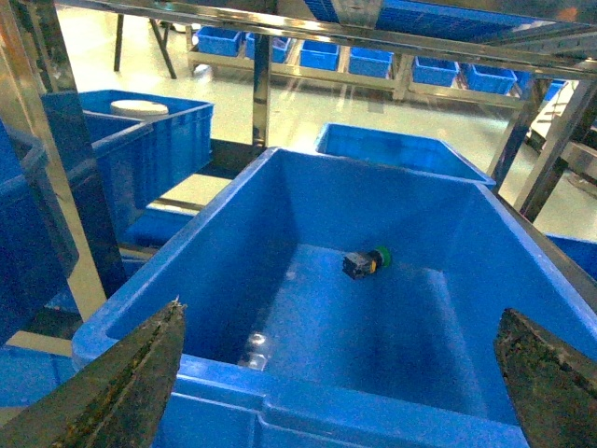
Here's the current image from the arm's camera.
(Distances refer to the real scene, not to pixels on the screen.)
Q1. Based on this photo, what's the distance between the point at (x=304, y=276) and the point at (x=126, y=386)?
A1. roughly 0.526 m

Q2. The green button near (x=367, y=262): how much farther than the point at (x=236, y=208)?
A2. roughly 0.166 m

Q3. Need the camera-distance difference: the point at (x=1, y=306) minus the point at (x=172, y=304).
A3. roughly 0.294 m

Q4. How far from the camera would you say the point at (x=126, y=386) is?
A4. roughly 0.071 m

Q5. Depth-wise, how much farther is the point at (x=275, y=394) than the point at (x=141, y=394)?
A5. roughly 0.114 m

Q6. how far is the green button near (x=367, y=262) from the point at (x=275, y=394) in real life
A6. roughly 0.430 m

